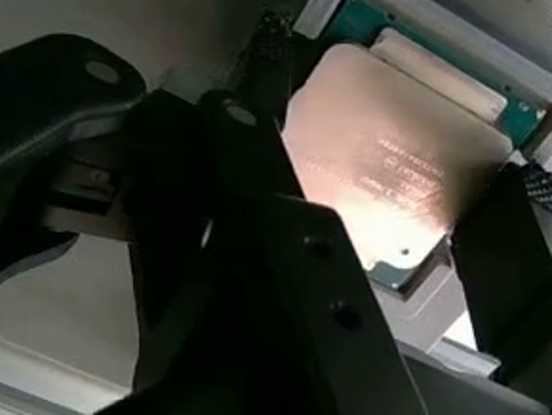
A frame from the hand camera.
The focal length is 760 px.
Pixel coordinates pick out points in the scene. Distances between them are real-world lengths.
Operator: Find the distance between pixel 516,73 and pixel 286,309.
Robot: ~8.4 cm
Operator: Check: pixel 286,309 nearer than 4 cm to camera? Return a boolean.
Robot: false
Operator: What's the depth of pixel 516,73 in this frame?
Robot: ~13.9 cm
Operator: please estimate depth for pixel 482,96
Robot: ~14.1 cm
Operator: Along the viewing direction, how far away is pixel 206,88?
Robot: ~12.0 cm
